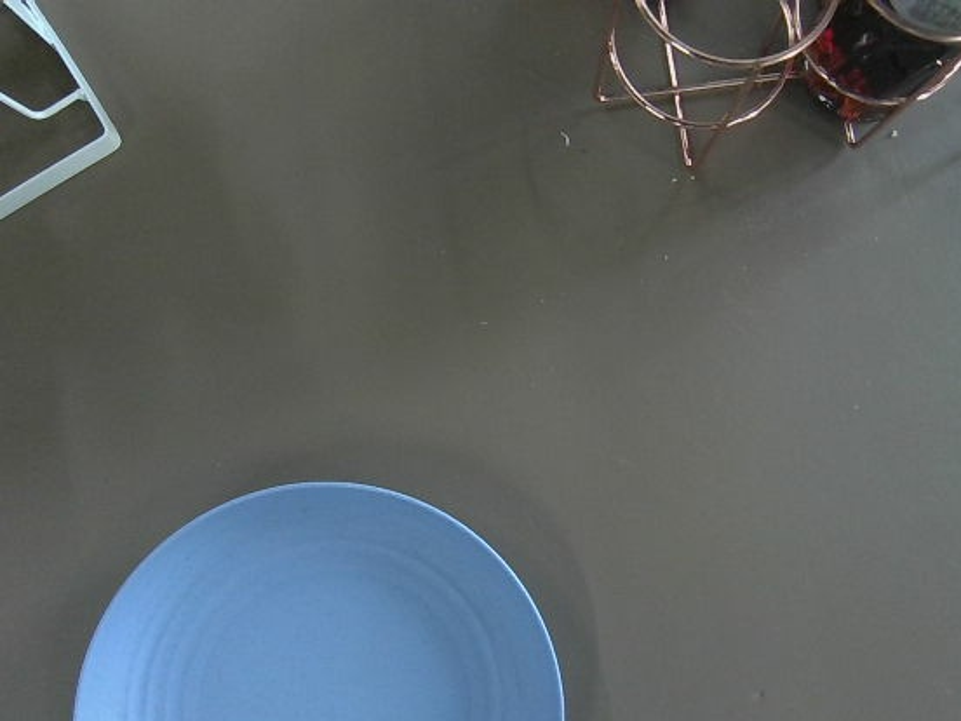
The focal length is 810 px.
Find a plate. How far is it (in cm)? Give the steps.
Position in the image: (322, 662)
Endpoints: (86, 659), (556, 659)
Size in the image = 556 - 86 = 470 px
True size ≈ 21.7 cm
Distance from the camera = focal length · true size / size in the image = 810 · 21.7 / 470 = 37.4 cm
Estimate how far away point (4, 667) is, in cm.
39.6
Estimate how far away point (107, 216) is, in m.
0.406
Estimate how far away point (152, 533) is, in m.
0.402
